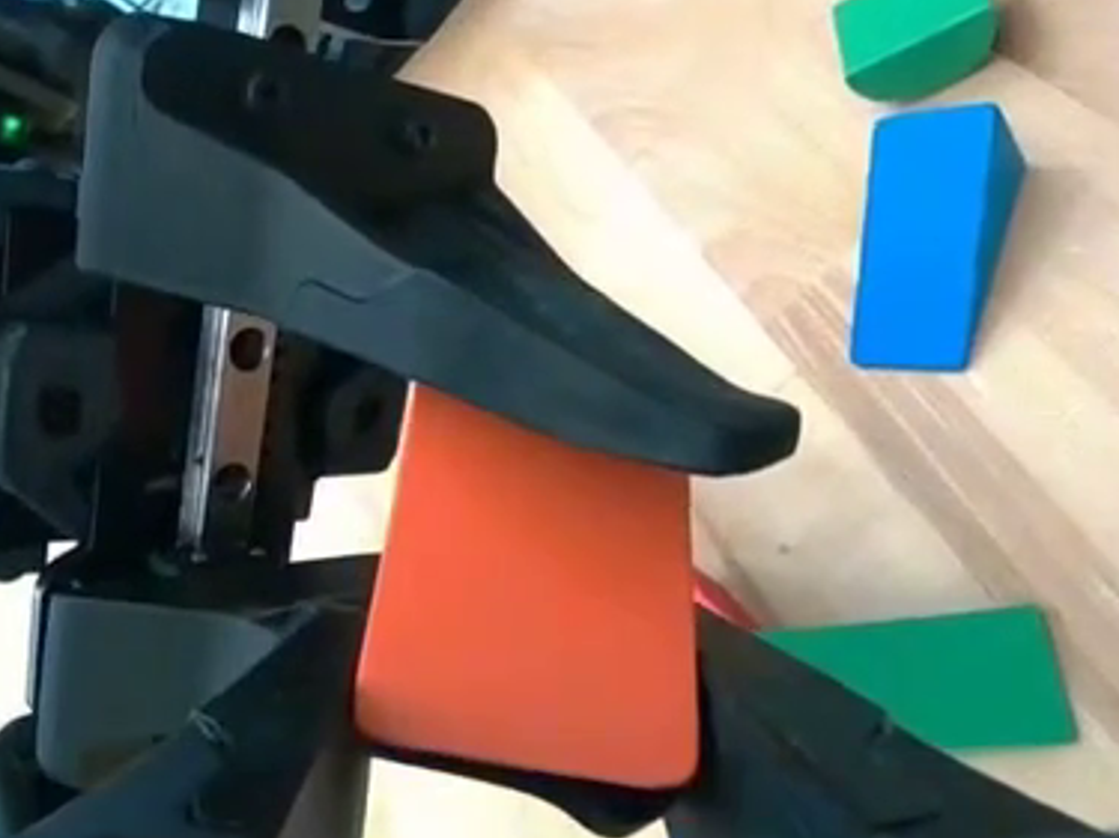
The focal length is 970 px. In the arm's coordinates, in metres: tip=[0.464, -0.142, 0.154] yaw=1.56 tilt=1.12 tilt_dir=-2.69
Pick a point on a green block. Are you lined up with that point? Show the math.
Green block: at (914, 25)
Going straight down, the gripper lands at: (511, 649)
Offset right in the picture ≈ 0.060 m
Offset up in the picture ≈ 0.202 m
Picture right, in the arm's axes = (cos(yaw), sin(yaw)) = (cos(1.56), sin(1.56)) = (0.011, 1.000)
Picture up, in the arm's axes = (-sin(yaw), cos(yaw)) = (-1.000, 0.011)
Move = offset right · picture right + offset up · picture up = 0.060 · (0.011, 1.000) + 0.202 · (-1.000, 0.011) = (-0.201, 0.062) m
New position = tip + move = (0.464, -0.142) + (-0.201, 0.062) = (0.263, -0.080) m
Distance to move = √((-0.201)² + 0.062²) = 0.210 m
Lined up (within 0.02 m)? 0.210 ≥ 0.02, so no
